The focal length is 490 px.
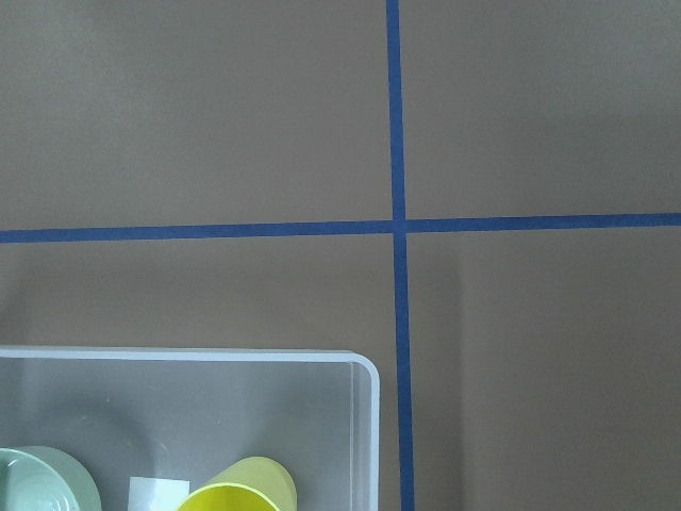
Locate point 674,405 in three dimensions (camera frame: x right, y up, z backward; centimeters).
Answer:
(24.0, -10.6, -35.5)

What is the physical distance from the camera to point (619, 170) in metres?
0.370

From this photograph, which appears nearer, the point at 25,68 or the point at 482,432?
the point at 482,432

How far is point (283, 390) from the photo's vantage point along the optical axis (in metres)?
0.367

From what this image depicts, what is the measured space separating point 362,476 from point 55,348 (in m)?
0.250

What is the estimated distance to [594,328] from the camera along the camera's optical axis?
362 millimetres

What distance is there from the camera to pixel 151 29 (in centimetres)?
39.5

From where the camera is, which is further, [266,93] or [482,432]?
[266,93]

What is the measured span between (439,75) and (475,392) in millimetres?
241

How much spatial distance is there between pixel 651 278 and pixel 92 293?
420mm

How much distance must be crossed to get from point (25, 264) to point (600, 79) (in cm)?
46.6

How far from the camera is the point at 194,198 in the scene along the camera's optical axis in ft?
1.256

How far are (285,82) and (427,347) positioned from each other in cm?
23.1

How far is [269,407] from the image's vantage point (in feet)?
1.202

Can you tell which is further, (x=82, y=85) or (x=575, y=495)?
(x=82, y=85)

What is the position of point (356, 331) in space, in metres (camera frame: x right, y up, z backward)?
(0.012, -0.055, -0.369)

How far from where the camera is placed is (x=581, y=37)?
379 millimetres

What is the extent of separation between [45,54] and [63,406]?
0.914ft

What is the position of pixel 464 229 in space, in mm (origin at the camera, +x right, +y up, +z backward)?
(93, 22, -372)

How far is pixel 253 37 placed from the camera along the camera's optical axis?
0.391 metres

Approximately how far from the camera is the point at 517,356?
363mm
